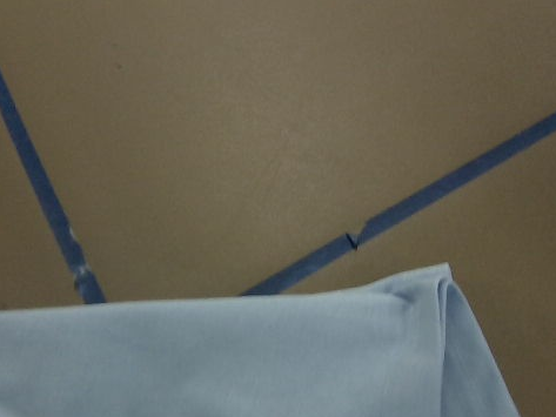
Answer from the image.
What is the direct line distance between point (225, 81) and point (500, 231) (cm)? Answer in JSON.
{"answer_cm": 18.5}
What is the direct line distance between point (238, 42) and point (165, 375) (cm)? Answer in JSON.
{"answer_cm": 22.3}
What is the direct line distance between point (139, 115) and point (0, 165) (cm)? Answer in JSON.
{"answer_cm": 8.6}
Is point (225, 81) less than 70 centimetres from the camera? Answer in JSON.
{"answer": true}
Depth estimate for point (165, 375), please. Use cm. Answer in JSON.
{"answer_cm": 23.1}
